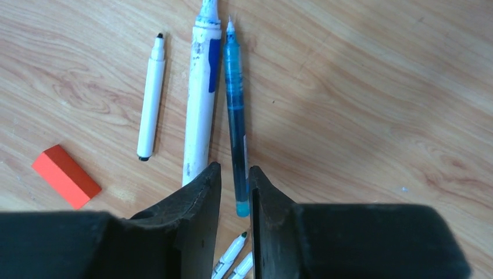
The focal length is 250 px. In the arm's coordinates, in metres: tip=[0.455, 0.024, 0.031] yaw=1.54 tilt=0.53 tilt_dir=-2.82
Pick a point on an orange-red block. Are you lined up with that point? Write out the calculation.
Orange-red block: at (55, 165)
Going straight down, the gripper lands at: (235, 164)
Error right in the image: about -0.143 m
Error up in the image: about -0.015 m
Image right, in the arm's axes = (cos(yaw), sin(yaw)) = (cos(1.54), sin(1.54)) = (0.031, 1.000)
Image up, in the arm's axes = (-sin(yaw), cos(yaw)) = (-1.000, 0.031)
Move = error right * image right + error up * image up = -0.143 * (0.031, 1.000) + (-0.015) * (-1.000, 0.031) = (0.011, -0.143) m
New position = tip + move = (0.455, 0.024) + (0.011, -0.143) = (0.466, -0.119) m
Distance to move = sqrt(0.011^2 + (-0.143)^2) = 0.143 m
Lined up (within 0.02 m)? 0.143 >= 0.02, so no
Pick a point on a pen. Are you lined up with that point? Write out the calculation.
Pen: at (206, 33)
Going straight down, the gripper lands at: (235, 164)
Error right in the image: about -0.011 m
Error up in the image: about 0.075 m
Image right, in the arm's axes = (cos(yaw), sin(yaw)) = (cos(1.54), sin(1.54)) = (0.031, 1.000)
Image up, in the arm's axes = (-sin(yaw), cos(yaw)) = (-1.000, 0.031)
Move = error right * image right + error up * image up = -0.011 * (0.031, 1.000) + 0.075 * (-1.000, 0.031) = (-0.075, -0.009) m
New position = tip + move = (0.455, 0.024) + (-0.075, -0.009) = (0.380, 0.015) m
Distance to move = sqrt((-0.075)^2 + (-0.009)^2) = 0.076 m
Lined up (within 0.02 m)? 0.076 >= 0.02, so no
